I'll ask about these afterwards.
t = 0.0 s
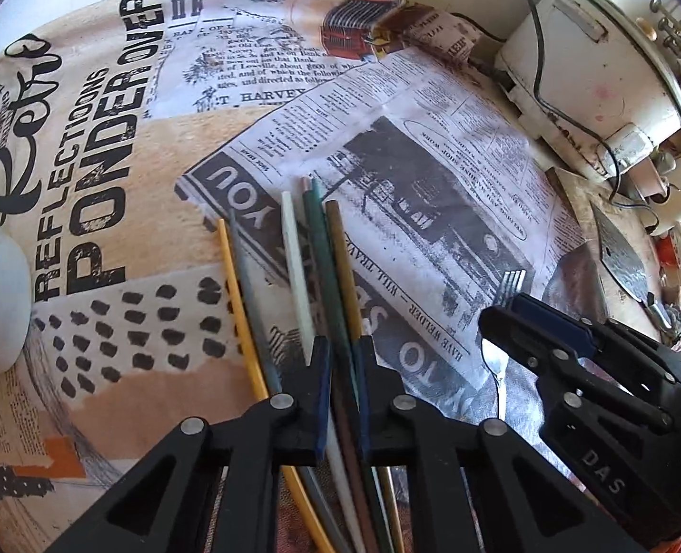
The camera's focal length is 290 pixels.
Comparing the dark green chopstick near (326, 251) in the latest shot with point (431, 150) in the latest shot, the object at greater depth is point (431, 150) in the latest shot.
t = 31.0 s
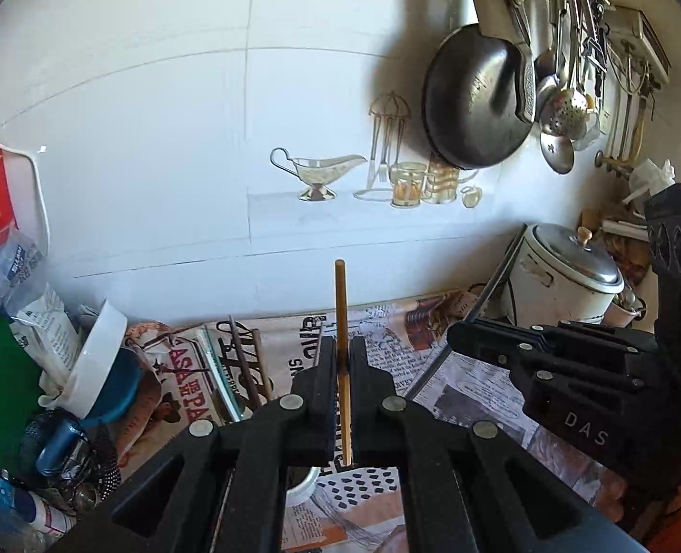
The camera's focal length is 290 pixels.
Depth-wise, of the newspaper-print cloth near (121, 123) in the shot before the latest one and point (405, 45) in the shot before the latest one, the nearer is the newspaper-print cloth near (121, 123) in the shot before the latest one.
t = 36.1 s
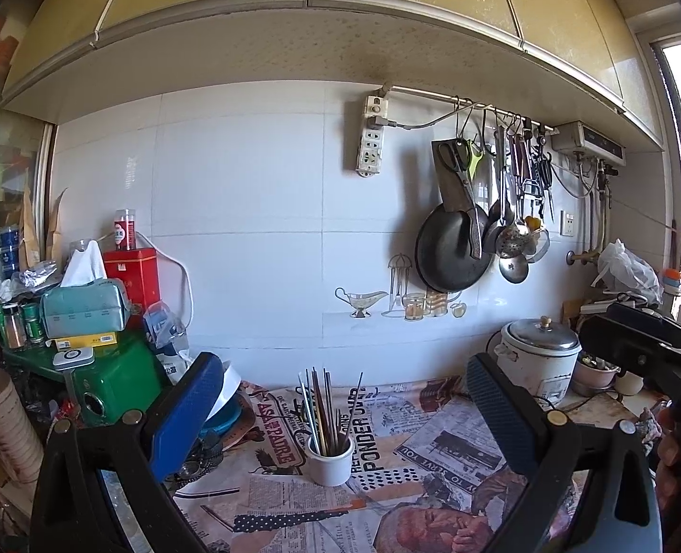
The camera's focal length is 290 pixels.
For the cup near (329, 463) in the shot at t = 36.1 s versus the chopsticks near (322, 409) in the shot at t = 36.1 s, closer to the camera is the cup.
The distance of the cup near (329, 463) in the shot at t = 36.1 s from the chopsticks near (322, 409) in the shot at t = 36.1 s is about 11.5 centimetres.
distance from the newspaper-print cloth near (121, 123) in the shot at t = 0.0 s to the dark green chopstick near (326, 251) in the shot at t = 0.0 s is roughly 17.1 centimetres
